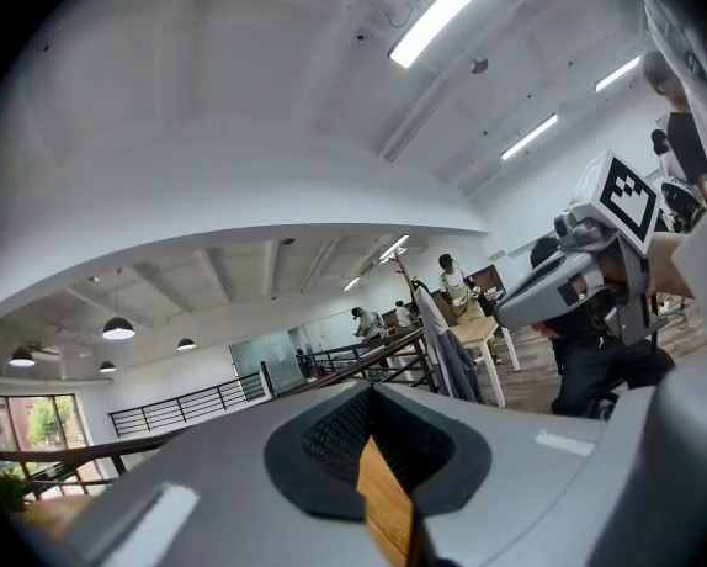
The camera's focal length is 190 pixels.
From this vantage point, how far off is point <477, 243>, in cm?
Around 411.8 cm
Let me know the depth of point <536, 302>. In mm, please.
Around 115 mm
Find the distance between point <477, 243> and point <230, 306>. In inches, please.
Around 291.3 in
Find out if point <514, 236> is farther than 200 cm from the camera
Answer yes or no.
Yes
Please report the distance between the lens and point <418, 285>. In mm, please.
Around 1429 mm
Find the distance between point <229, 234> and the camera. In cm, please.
Around 123.9 cm
